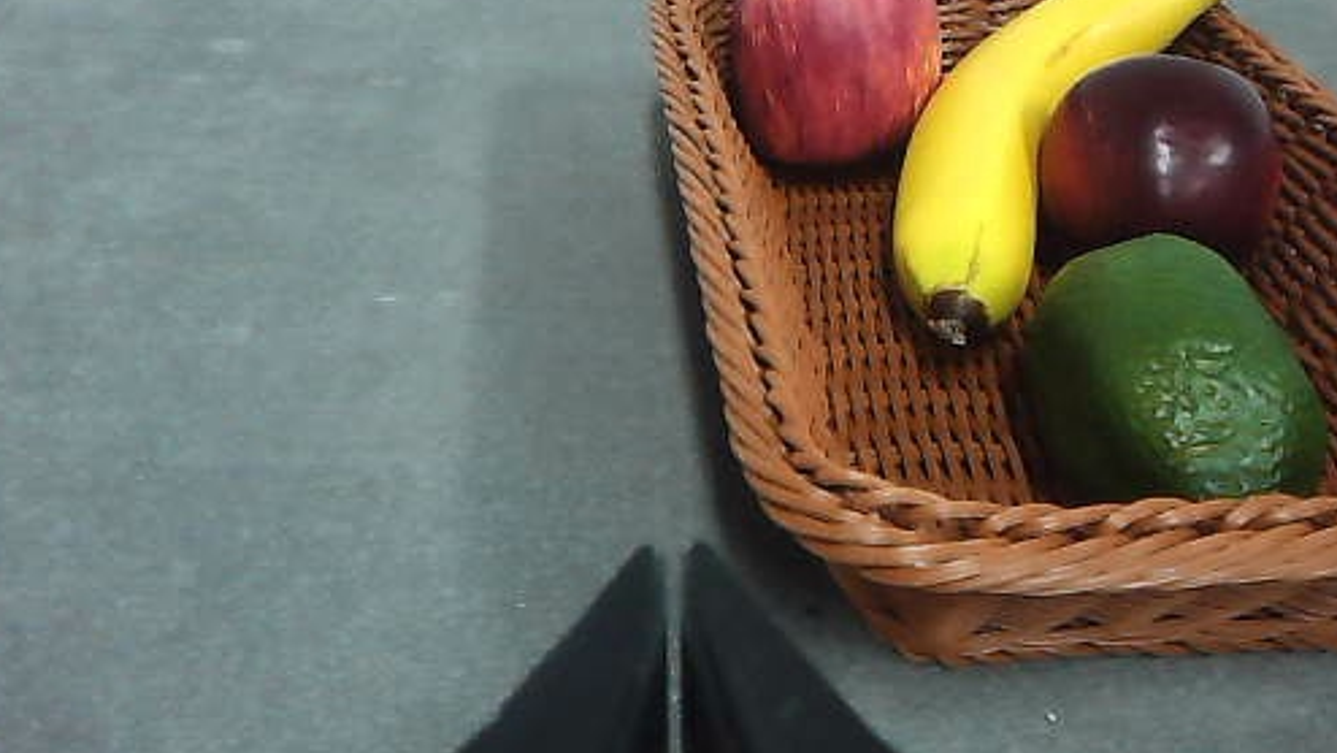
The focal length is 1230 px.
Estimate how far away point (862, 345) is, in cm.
33.3
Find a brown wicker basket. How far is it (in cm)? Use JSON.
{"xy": [1089, 556], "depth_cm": 20.6}
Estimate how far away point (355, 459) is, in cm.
30.4
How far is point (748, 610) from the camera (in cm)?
10.6
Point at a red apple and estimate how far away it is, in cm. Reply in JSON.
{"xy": [834, 47], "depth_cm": 37.3}
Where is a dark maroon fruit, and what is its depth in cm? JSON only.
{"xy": [1159, 150], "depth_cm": 32.7}
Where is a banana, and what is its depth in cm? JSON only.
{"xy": [1013, 123], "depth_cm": 36.0}
